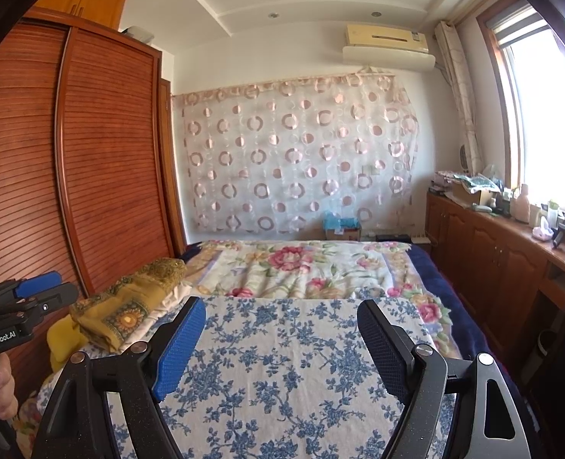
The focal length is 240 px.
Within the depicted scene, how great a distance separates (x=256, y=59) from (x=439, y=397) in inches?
97.61

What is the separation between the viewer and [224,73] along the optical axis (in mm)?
1913

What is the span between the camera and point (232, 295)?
3.275 feet

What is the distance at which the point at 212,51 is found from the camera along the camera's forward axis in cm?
185.6

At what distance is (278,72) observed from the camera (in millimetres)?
1846

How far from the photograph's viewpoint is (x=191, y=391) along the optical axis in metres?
0.274

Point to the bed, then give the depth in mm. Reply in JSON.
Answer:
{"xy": [430, 268], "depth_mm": 1081}

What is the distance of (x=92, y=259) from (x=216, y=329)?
30.86 inches

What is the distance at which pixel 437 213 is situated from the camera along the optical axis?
1.774m

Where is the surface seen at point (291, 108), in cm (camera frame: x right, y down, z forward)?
(8.1, -108.9, 192.4)

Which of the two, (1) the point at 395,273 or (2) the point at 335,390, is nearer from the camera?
(2) the point at 335,390

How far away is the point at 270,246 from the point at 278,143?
103.6 centimetres

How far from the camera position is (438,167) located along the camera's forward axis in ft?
6.095

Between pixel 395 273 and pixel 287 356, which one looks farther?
pixel 395 273

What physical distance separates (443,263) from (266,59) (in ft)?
7.990

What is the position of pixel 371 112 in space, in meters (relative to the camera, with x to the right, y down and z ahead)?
(0.787, -1.046, 1.815)

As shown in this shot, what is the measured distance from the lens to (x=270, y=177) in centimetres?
214.1

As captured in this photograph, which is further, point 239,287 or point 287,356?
point 239,287
